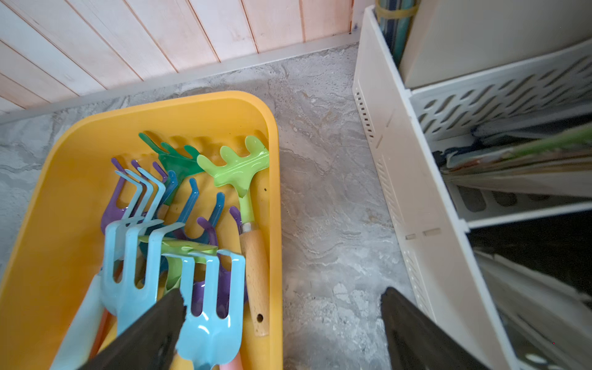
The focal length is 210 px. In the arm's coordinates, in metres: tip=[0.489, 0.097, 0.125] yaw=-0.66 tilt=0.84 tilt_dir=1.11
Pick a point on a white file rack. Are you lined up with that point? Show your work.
White file rack: at (400, 192)
Going straight down, the gripper lands at: (311, 283)
Offset right in the image ≈ 0.079 m
Offset up in the image ≈ 0.066 m
Image right, in the arm's axes = (cos(yaw), sin(yaw)) = (cos(-0.66), sin(-0.66)) = (0.790, -0.613)
Image up, in the arm's axes = (-sin(yaw), cos(yaw)) = (0.613, 0.790)
Move = offset right · image right + offset up · image up = 0.079 · (0.790, -0.613) + 0.066 · (0.613, 0.790) = (0.103, 0.004) m
Goal = tip + move = (0.489, 0.097) + (0.103, 0.004) = (0.592, 0.101) m
Distance to move = √(0.103² + 0.004²) = 0.103 m
Lined up (within 0.02 m)? 0.103 ≥ 0.02, so no
